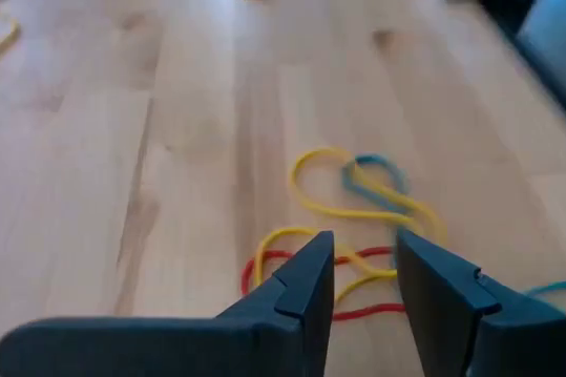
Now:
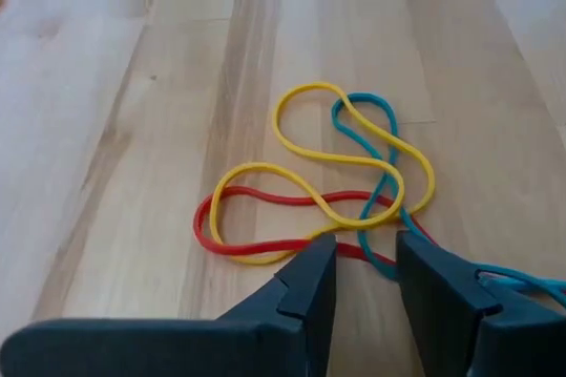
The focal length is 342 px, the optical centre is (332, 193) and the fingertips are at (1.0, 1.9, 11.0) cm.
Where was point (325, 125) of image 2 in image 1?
[337, 186]
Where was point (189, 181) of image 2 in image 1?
[224, 243]
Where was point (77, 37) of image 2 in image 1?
[82, 110]
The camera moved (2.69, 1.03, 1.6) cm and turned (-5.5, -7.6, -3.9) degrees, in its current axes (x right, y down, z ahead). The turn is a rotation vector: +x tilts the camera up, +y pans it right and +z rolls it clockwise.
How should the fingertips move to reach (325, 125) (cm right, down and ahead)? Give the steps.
Match in image 1: (337, 186)
Lens distortion: small
Without the rotation = (337, 186) rotated by (5.5, 7.6, 3.9) degrees = (385, 155)
Disparity in x = 385 - 325 = 60 px
Pixels from centre = 385 - 332 = 53 px
Depth = (focal length × move right - pixels from centre × move ahead) / disparity = (342 × 2.69 - 53 × 1.6) / 60 = (919.98 - 84.8) / 60 = 835.18 / 60 = 13.9 cm
Right of the camera = (x - centre x) × depth / focal length = (325 - 332) × 13.9 / 342 = -0.3 cm
Down from the camera = (y - centre y) × depth / focal length = (125 - 193) × 13.9 / 342 = -2.8 cm
From the fingertips = (right, down, depth) - fingertips = (-0.3, -2.8, 13.9) - (1.0, 1.9, 11.0) = (-1.3, -4.7, 2.9) cm
Is that point where the fingertips would close? no
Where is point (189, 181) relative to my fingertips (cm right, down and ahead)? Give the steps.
Match in image 1: (224, 243)
Lens distortion: small
Without the rotation = (224, 243) rotated by (5.5, 7.6, 3.9) degrees = (271, 203)
Disparity in x = 271 - 189 = 82 px
Pixels from centre = 271 - 332 = -61 px
Depth = (focal length × move right - pixels from centre × move ahead) / disparity = (342 × 2.69 - (-61) × 1.6) / 82 = (919.98 - (-97.6)) / 82 = 1017.58 / 82 = 12.4 cm
Right of the camera = (x - centre x) × depth / focal length = (189 - 332) × 12.4 / 342 = -5.2 cm
Down from the camera = (y - centre y) × depth / focal length = (181 - 193) × 12.4 / 342 = -0.4 cm
From the fingertips = (right, down, depth) - fingertips = (-5.2, -0.4, 12.4) - (1.0, 1.9, 11.0) = (-6.2, -2.3, 1.4) cm
Is that point where the fingertips would close? no
